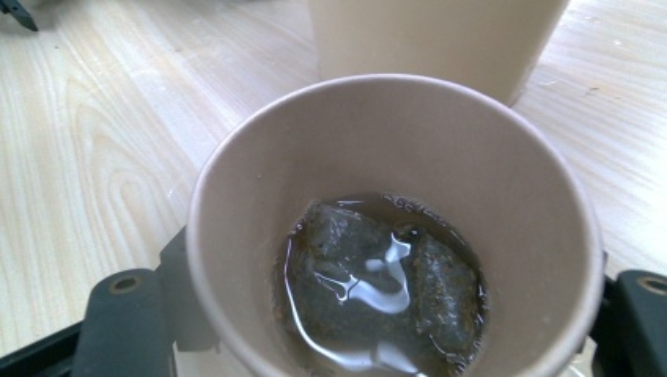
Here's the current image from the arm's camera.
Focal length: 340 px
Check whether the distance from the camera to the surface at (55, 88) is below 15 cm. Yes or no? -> no
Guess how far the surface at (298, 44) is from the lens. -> about 26.1 cm
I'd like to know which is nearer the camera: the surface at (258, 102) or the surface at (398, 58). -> the surface at (398, 58)
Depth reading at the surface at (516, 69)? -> about 17.1 cm
